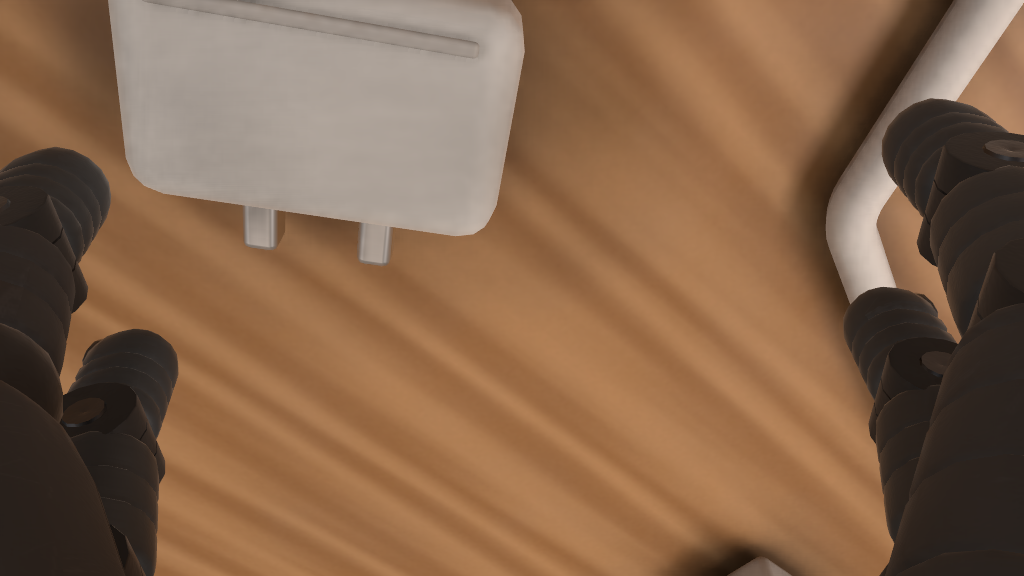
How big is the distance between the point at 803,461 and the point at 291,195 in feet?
0.585

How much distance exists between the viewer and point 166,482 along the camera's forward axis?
23.7 cm

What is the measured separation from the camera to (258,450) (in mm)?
230

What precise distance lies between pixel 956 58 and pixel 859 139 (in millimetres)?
27

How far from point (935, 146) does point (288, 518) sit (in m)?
0.218

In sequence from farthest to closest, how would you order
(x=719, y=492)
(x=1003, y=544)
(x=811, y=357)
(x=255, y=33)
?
(x=719, y=492) → (x=811, y=357) → (x=255, y=33) → (x=1003, y=544)

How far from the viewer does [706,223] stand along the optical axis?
18.9cm

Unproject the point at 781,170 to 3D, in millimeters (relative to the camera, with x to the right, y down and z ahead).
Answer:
(66, -29, 182)

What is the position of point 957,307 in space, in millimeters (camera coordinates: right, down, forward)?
(52, 2, 86)

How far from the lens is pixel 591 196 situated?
0.606ft

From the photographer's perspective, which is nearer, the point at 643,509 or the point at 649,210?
the point at 649,210

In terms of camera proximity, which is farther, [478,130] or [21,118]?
[21,118]

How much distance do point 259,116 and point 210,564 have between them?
0.184m

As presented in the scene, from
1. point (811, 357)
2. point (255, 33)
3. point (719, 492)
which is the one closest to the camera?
point (255, 33)

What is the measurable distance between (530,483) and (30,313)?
0.177 m

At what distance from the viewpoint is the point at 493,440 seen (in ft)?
0.753

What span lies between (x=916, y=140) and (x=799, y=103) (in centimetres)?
6.1

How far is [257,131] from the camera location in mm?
145

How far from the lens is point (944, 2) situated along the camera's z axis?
0.161 meters

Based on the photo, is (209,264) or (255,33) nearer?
(255,33)

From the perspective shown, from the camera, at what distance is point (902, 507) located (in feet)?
0.337

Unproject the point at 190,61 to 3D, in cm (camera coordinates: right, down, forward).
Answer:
(-6.0, -4.2, 13.7)

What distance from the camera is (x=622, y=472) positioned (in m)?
0.238
